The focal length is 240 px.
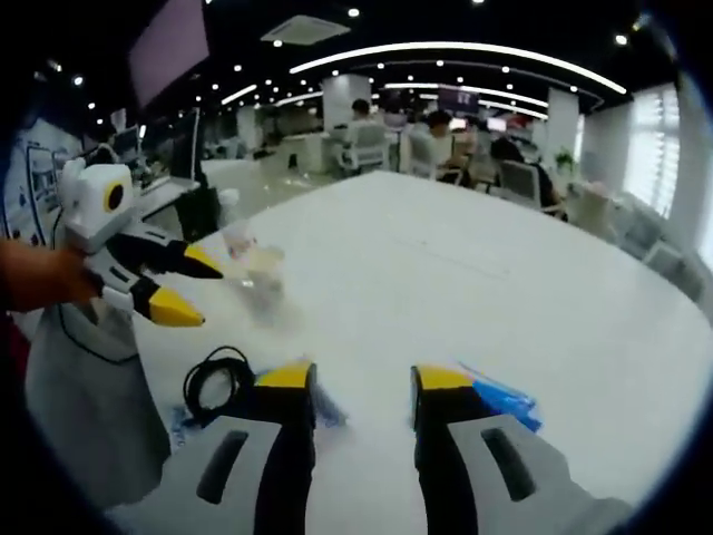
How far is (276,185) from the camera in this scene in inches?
147.41

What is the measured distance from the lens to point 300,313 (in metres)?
0.352

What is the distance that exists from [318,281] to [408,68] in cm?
571.1

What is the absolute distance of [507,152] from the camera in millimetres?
1448

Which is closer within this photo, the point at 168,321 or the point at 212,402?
the point at 168,321

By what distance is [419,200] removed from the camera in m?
0.789

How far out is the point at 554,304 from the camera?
0.341 m

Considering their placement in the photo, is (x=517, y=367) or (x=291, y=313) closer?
(x=517, y=367)

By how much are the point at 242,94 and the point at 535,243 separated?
20.095 ft

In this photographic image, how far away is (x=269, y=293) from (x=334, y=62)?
5.705 meters

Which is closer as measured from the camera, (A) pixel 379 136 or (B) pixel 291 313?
(B) pixel 291 313

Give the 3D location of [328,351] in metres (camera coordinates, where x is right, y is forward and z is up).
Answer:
(-0.044, 0.294, -0.116)

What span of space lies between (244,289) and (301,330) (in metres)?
0.157

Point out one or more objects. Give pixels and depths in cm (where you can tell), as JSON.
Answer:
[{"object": "blue packet", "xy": [508, 402], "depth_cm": 18.6}, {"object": "cable", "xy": [217, 379]}]

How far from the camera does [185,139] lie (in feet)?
1.758

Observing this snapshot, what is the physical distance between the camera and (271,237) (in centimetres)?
56.3

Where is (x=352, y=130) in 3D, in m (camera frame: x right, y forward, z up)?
(-0.097, 2.329, 1.459)

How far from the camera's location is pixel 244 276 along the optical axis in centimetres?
42.8
